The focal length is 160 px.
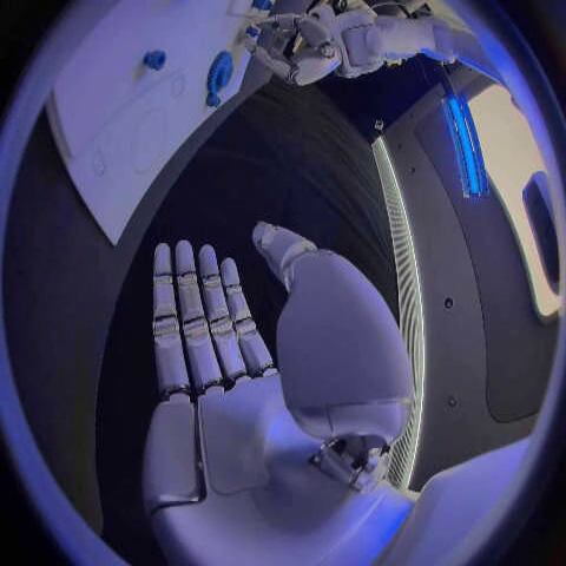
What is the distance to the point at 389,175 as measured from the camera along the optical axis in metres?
1.778

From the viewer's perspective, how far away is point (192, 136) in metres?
0.207

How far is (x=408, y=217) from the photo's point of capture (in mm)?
1518

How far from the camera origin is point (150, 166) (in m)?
0.139

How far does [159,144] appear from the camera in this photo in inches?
5.36

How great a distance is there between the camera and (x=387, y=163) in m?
1.816

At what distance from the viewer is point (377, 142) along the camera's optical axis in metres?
1.990

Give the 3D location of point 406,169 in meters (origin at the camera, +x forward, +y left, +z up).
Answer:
(1.538, -1.722, 1.234)

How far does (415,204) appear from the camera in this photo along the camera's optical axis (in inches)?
56.31

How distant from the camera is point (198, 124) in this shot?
0.202m
